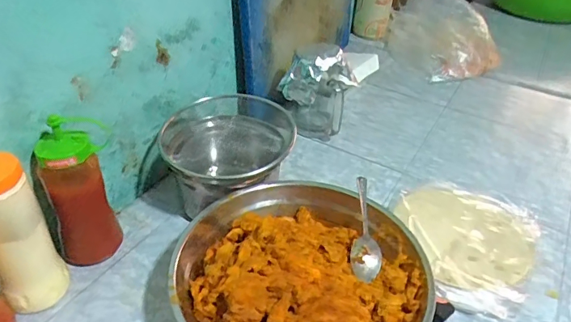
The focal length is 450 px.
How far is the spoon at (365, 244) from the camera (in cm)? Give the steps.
Opposite edges: (366, 179), (366, 282)
Real size across the view ≈ 13.3 cm
Size in the image = 282 - 179 = 103 px
Distance = focal length * real size / size in the image = 450 * 13.3 / 103 = 58.1 cm
